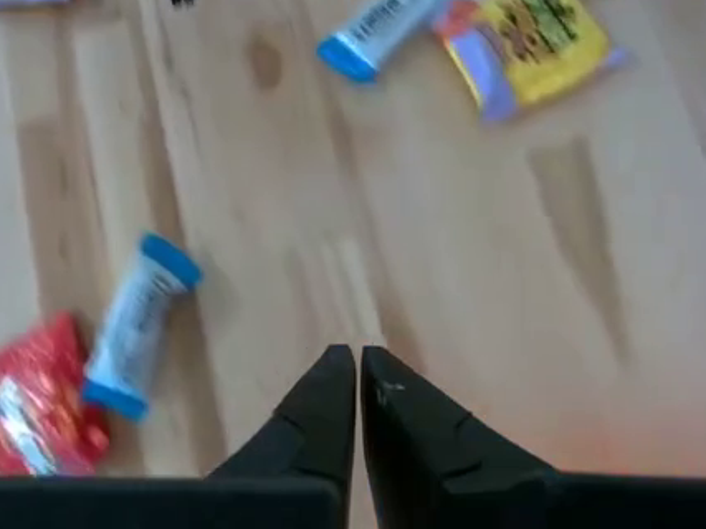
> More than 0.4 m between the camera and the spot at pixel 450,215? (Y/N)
N
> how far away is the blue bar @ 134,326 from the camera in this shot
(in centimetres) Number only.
25.1
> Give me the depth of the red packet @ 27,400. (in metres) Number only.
0.258
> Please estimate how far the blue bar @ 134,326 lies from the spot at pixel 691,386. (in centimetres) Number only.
26.2
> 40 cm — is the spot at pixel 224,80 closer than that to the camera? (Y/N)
Y
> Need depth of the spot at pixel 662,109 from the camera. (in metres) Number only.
0.282
